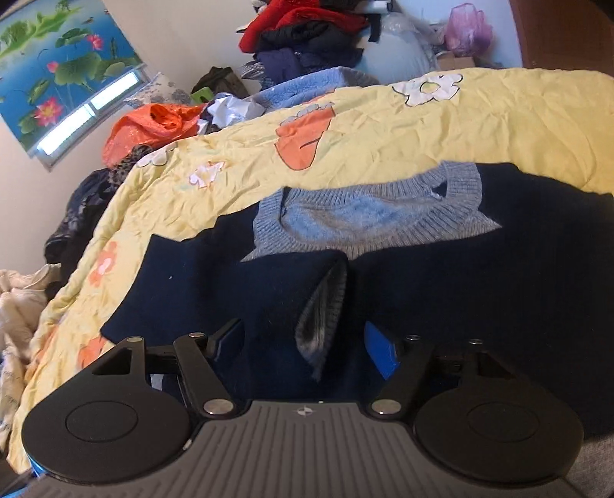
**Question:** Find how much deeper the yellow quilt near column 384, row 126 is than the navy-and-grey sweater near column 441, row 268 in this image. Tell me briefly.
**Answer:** By about 14.1 centimetres.

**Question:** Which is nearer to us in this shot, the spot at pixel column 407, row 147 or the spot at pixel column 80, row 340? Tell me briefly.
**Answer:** It's the spot at pixel column 407, row 147.

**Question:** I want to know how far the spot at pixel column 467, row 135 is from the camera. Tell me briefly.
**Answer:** Depth: 22.5 centimetres.

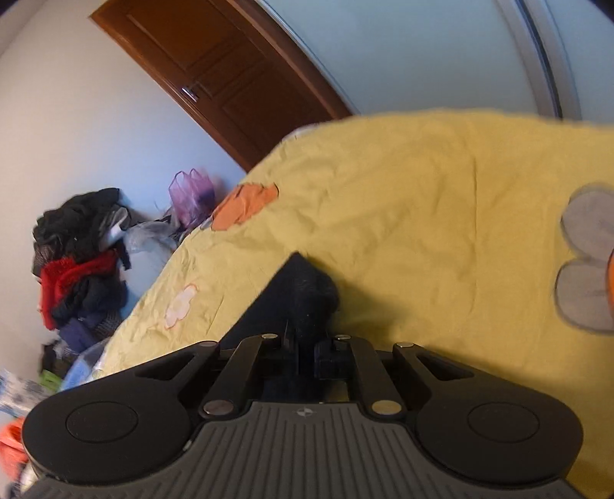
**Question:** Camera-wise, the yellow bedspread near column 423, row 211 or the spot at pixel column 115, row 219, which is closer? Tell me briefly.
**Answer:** The yellow bedspread near column 423, row 211 is nearer.

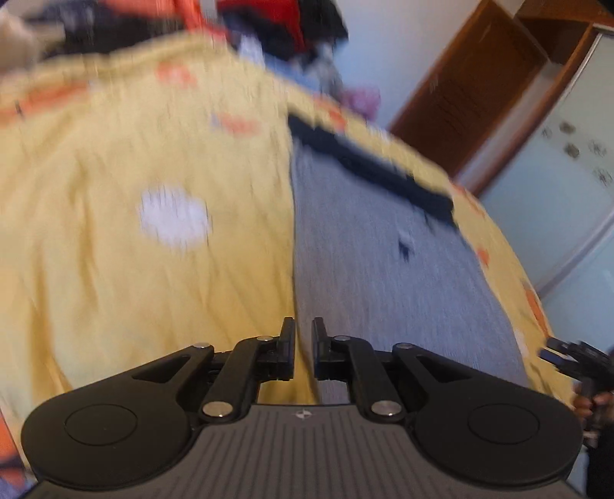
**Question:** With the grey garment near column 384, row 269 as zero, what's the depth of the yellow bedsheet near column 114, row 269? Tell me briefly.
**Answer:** Close to -16.6 centimetres.

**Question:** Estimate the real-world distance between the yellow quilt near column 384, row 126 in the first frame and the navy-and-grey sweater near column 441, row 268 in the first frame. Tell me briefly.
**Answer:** Around 21.0 centimetres.

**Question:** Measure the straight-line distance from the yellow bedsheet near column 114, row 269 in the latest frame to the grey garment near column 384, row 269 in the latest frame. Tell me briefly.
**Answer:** Roughly 28.6 centimetres in a straight line.

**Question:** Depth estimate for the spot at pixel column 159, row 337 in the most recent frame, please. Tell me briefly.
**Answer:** About 16.2 centimetres from the camera.

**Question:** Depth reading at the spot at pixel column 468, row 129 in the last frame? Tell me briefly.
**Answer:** I'd say 223.3 centimetres.

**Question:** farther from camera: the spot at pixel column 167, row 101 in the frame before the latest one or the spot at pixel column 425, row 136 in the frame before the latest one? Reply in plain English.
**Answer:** Looks like the spot at pixel column 167, row 101 in the frame before the latest one.

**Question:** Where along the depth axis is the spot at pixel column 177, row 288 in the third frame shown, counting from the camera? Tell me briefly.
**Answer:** About 19.2 centimetres.

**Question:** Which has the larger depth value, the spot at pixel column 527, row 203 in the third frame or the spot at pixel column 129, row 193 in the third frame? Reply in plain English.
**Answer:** the spot at pixel column 527, row 203 in the third frame

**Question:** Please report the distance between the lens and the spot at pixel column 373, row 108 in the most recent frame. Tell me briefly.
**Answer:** 206.5 centimetres or so.

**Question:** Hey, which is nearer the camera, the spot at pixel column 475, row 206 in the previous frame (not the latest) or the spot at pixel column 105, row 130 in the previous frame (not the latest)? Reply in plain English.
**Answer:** the spot at pixel column 475, row 206 in the previous frame (not the latest)

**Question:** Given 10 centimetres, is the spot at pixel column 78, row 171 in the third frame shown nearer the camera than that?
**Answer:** nope

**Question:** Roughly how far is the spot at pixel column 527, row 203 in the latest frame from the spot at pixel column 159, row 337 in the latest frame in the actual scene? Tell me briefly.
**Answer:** They're about 170.8 centimetres apart.

